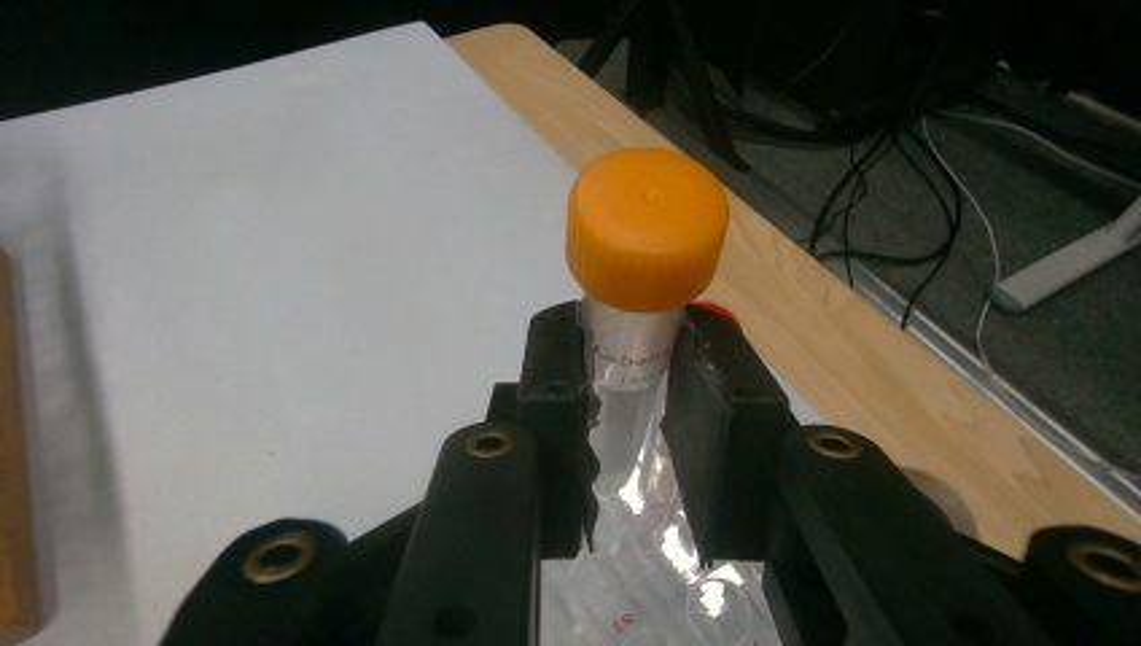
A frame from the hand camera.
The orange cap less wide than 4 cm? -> yes
